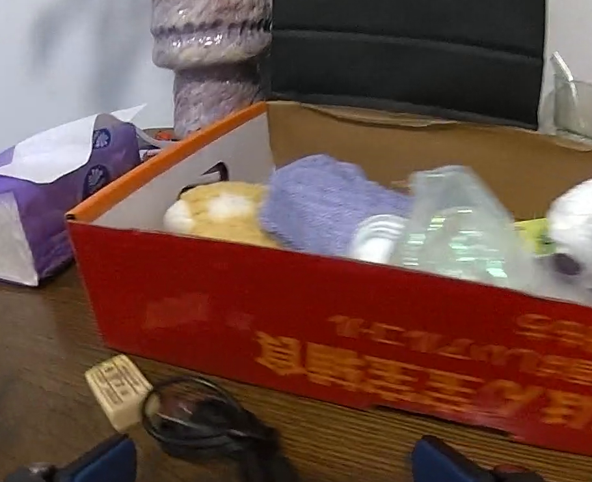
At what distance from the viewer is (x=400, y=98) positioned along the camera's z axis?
0.438m

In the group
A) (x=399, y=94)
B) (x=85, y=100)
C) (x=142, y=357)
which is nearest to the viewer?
(x=142, y=357)

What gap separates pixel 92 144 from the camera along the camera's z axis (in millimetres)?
304

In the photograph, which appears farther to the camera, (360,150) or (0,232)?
(360,150)

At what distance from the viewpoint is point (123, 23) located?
0.623 meters

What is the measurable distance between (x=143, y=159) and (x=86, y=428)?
1.203 feet

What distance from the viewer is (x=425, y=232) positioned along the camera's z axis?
0.156 meters

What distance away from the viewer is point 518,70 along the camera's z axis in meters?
0.378

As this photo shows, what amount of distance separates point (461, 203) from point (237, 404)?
0.377ft

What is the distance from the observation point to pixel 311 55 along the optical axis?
44.8 cm

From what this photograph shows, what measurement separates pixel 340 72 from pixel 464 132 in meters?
0.159

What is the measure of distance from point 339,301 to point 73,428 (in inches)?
4.87

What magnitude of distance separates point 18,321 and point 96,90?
0.545 m

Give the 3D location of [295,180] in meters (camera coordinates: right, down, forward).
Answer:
(0.000, -0.033, 0.257)

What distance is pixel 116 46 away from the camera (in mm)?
642

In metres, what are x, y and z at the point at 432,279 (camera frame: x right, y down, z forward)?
(0.042, 0.011, 0.145)

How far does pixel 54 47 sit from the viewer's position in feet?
2.222

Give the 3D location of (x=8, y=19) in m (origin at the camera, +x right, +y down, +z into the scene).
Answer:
(-0.489, -0.416, 0.679)

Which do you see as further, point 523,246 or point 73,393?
point 73,393

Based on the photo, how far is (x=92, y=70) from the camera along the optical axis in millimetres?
674

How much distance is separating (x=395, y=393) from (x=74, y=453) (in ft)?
0.429

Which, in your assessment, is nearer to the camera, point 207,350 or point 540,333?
point 540,333

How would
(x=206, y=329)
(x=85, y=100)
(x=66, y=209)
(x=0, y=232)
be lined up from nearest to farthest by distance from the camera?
(x=206, y=329) < (x=0, y=232) < (x=66, y=209) < (x=85, y=100)
